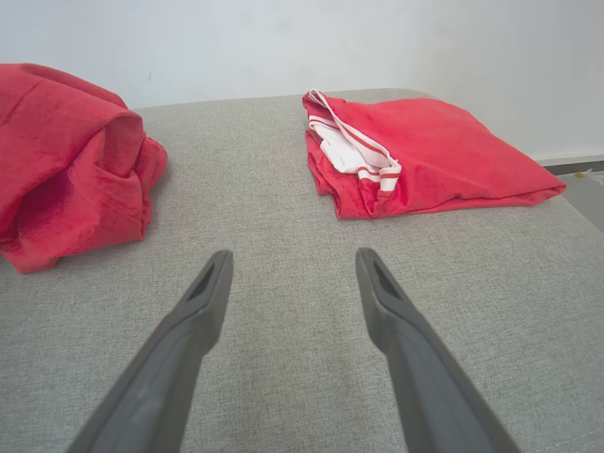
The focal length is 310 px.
[request] Depth estimate for point (562, 48), please. Give it in inches. Digits only.
[reply] 25.6
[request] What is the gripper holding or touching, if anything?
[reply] The gripper isn't holding anything, and there is a gap between its open fingers.
[request] Check whether the distance from the camera to point (396, 67) is below 20 inches. Return a boolean.
[reply] False
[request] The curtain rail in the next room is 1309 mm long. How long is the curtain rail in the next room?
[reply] The curtain rail is 1309 mm long.
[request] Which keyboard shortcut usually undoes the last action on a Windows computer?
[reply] Ctrl+Z
[request] From the camera's viewpoint, is point (207, 306) closer in than point (54, 128)? Return a boolean.
[reply] True
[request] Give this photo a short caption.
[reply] Robot gripper above a grey surface with red cloth
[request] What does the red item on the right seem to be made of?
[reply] It seems to be made of fabric.
[request] the depth at the crumpled garment @ (39, 169)? Give it in inches. Digits only.
[reply] 7.5
